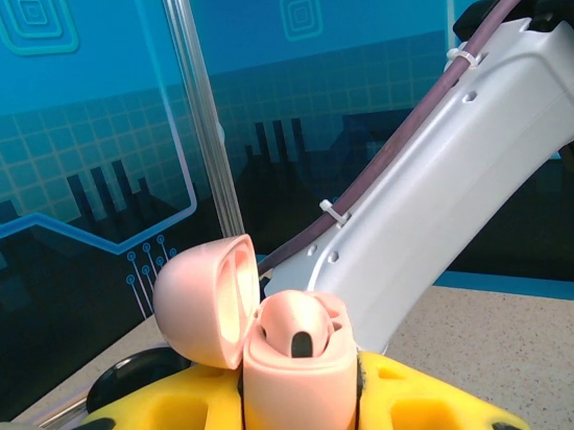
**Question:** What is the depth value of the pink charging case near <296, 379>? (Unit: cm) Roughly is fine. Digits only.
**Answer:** 6

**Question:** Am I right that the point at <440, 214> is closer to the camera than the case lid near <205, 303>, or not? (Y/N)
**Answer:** N

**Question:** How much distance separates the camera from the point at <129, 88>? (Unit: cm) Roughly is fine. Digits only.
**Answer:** 75

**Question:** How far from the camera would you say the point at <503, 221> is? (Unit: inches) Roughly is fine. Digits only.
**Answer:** 26

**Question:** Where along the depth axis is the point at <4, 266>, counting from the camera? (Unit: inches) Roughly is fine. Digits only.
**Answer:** 23

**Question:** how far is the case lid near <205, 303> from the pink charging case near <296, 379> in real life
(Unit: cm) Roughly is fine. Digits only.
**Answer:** 2

